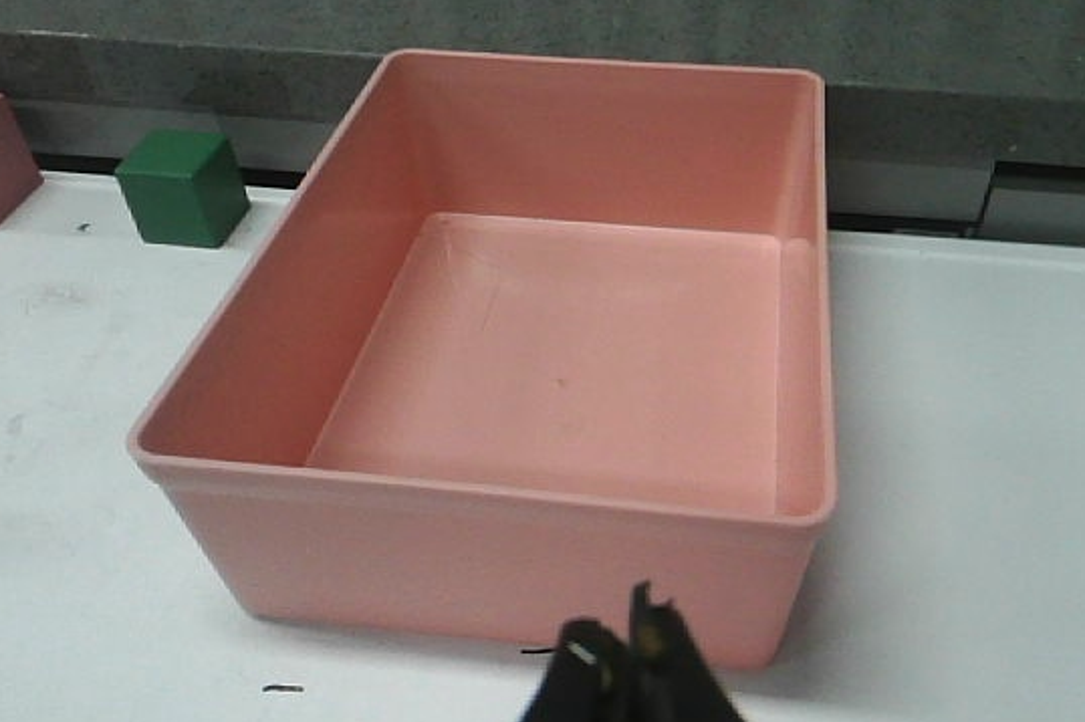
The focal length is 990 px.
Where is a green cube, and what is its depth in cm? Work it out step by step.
Pixel: (180, 180)
Edge pixels: (163, 130), (201, 245)
Size in pixels = √((201 − 163)² + (245 − 130)²) = 121 px
Real size ≈ 7.0 cm
Depth = focal length × real size / size in pixels = 990 × 7.0 / 121 = 57.3 cm
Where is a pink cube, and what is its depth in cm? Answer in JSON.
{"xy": [1, 166], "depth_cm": 61.1}
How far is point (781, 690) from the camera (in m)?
0.38
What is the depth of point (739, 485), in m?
0.45
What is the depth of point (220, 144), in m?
0.58
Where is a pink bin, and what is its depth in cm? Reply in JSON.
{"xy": [507, 382], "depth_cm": 50.4}
